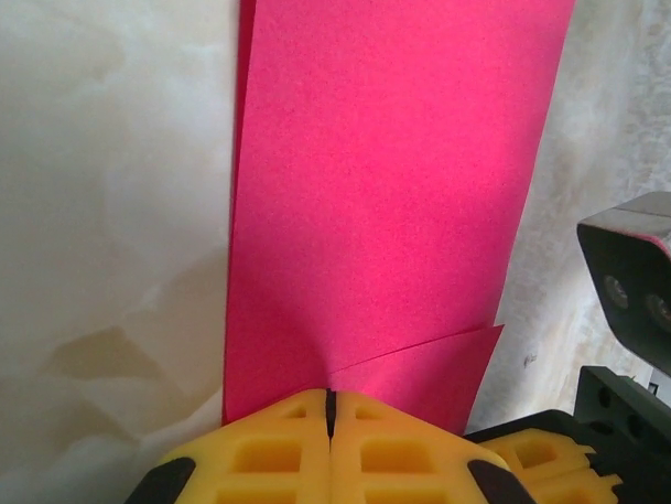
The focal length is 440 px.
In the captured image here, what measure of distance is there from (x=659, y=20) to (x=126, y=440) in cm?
27.4

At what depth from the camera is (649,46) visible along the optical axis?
0.208 metres

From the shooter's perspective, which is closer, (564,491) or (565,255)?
(564,491)

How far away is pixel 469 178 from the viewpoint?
11.7cm

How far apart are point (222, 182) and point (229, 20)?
0.076 feet

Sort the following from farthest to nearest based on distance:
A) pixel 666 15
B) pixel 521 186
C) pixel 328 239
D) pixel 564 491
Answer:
pixel 666 15, pixel 521 186, pixel 564 491, pixel 328 239

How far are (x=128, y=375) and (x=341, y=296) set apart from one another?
0.044m

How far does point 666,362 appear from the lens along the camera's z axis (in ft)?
0.361

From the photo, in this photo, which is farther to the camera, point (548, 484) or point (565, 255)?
point (565, 255)

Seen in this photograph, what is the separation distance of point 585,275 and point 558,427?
11.6 centimetres

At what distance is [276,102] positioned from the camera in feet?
0.228

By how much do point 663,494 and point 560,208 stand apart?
105 millimetres

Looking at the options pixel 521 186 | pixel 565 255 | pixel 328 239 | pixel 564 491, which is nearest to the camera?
pixel 328 239

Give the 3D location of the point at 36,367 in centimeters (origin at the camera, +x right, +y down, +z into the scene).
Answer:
(-3.8, 1.5, 5.4)

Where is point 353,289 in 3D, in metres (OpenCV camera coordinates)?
(0.004, 0.008, 0.094)

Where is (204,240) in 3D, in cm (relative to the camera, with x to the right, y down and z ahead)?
(-2.0, -0.2, 6.7)

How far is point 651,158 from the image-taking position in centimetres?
26.5

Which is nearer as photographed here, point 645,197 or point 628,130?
point 645,197

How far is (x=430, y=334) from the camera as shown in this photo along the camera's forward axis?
0.122 m

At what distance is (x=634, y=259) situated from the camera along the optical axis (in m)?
0.103

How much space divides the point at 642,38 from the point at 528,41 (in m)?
0.121

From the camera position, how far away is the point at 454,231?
0.387 feet

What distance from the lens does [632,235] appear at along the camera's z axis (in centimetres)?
10.0
